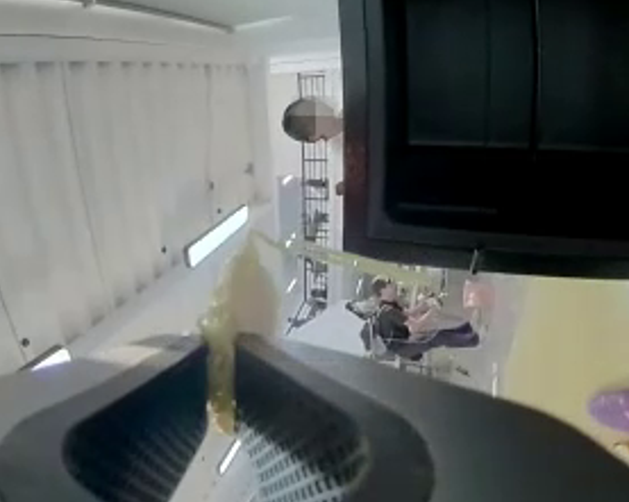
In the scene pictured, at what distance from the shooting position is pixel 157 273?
274.4 centimetres

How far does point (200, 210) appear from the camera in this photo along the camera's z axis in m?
3.246

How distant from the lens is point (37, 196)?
1530mm

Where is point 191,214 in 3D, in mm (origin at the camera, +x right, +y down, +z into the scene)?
(-1157, -323, 3113)

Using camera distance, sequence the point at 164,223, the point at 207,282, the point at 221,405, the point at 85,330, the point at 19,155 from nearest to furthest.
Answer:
1. the point at 221,405
2. the point at 19,155
3. the point at 85,330
4. the point at 164,223
5. the point at 207,282

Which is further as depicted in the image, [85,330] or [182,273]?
[182,273]

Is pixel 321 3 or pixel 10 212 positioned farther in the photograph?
pixel 321 3

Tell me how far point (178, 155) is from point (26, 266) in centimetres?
163.2

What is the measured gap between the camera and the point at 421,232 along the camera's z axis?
0.284 m

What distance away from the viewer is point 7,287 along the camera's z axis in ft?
4.699

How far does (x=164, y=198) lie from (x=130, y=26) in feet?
4.746

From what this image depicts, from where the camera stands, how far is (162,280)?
8.936ft

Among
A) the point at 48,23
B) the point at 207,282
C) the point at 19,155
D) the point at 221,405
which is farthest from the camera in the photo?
the point at 207,282

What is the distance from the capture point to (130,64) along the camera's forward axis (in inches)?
79.22

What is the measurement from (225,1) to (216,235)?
1.922 meters

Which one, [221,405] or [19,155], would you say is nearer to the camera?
[221,405]

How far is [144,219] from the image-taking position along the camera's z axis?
2.474m

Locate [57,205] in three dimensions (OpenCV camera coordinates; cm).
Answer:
(-152.6, -21.4, 168.1)

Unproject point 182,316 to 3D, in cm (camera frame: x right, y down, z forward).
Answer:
(-124.8, 68.1, 321.9)

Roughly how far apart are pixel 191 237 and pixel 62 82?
1.890m

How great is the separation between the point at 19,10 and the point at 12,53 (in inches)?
10.34

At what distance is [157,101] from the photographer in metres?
2.389

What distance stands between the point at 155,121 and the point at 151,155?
290mm
